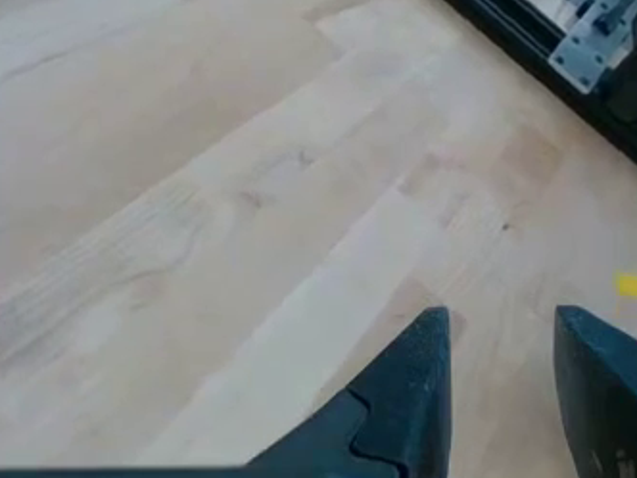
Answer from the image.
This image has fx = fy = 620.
Can you tell me which is farther away, point 33,432 or point 208,50?
a. point 33,432 b. point 208,50

b

How far is point 407,250 from me, looking through this camera?
a. 0.856 metres b. 1.828 metres c. 0.401 metres

c

What's the camera's distance to point 81,327?
a. 0.313 metres b. 0.197 metres c. 0.124 metres d. 0.079 metres

a

does point 580,258 sit further than 1 metre away from the lens
a. No b. Yes

a

Checking: how far is point 160,317 from my camera right now?
a. 0.179 metres b. 0.327 metres c. 0.598 metres

b

At what distance from the camera does point 185,217 appear?
a. 0.361 metres b. 0.201 metres

a

Please determine how far apart point 185,217 and point 208,50 are.
a. 0.397 metres b. 0.079 metres c. 0.135 metres d. 0.231 metres

c

